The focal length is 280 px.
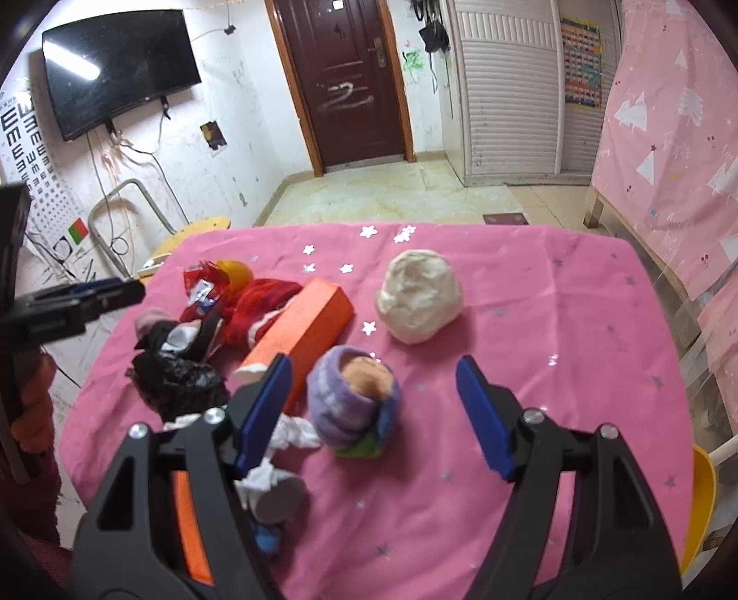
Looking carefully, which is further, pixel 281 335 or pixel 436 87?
pixel 436 87

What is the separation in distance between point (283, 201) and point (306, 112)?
2.606 feet

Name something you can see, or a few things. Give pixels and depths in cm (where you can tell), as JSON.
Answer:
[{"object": "yellow bin", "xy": [701, 498]}, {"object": "orange box", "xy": [304, 330], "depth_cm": 16.9}, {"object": "black bag", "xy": [177, 378], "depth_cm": 13.8}, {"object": "purple wad", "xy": [352, 399], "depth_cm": 11.7}, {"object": "white crumpled ball", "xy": [419, 295], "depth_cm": 16.7}]

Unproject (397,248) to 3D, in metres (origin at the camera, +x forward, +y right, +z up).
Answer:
(0.249, 0.021, 0.038)

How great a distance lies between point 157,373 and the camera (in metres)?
0.128

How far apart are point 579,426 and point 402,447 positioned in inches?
4.06

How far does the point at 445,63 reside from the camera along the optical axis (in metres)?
1.338

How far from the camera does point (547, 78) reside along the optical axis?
116.1cm

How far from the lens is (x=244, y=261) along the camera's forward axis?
282mm

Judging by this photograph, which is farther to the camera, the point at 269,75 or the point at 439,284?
the point at 269,75

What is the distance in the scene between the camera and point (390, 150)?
2262 millimetres

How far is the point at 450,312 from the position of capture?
0.169 metres

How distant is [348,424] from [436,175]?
2180 millimetres

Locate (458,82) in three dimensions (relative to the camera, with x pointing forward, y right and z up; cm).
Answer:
(129.9, 50.0, 123.9)

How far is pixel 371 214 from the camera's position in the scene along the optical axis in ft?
5.761

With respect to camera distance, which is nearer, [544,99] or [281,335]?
[281,335]

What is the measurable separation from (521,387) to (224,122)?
6.668 feet

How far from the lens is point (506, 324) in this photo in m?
0.176
